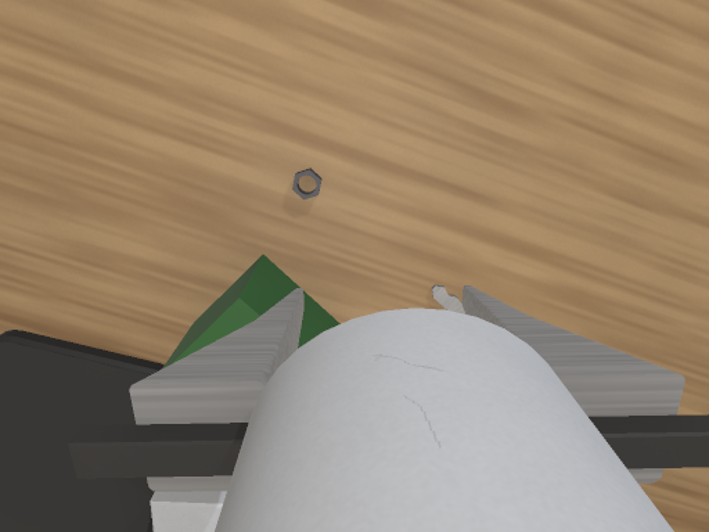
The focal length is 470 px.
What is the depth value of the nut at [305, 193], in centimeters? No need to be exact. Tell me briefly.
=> The depth at the nut at [305, 193] is 17 cm.
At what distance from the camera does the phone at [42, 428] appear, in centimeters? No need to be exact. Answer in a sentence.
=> The camera sees the phone at [42, 428] at a depth of 20 cm.
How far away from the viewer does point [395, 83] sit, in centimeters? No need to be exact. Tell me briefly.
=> The photo places point [395, 83] at a depth of 16 cm.
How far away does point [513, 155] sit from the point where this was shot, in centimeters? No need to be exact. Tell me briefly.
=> The depth at point [513, 155] is 17 cm.
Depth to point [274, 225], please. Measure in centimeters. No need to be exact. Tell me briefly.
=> In camera coordinates, point [274, 225] has a depth of 18 cm.
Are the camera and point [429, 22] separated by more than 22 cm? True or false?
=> false
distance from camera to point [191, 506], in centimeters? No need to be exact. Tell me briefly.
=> The distance from the camera to point [191, 506] is 16 cm.
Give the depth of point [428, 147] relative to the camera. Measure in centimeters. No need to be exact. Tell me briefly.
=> The depth at point [428, 147] is 17 cm.
